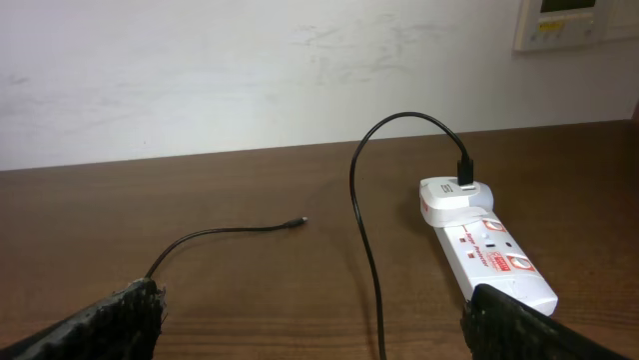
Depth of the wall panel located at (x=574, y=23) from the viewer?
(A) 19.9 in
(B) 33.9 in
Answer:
(A) 19.9 in
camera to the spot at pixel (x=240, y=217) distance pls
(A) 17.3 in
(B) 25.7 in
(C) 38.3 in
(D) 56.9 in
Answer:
(A) 17.3 in
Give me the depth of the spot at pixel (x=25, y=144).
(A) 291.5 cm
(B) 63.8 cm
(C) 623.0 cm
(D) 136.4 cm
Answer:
(B) 63.8 cm
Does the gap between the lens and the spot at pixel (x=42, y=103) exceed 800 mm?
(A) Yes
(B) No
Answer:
(B) No
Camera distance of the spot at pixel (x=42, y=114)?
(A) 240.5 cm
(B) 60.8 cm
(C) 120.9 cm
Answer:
(B) 60.8 cm
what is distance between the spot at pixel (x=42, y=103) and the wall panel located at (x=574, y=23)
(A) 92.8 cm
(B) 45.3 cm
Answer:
(A) 92.8 cm
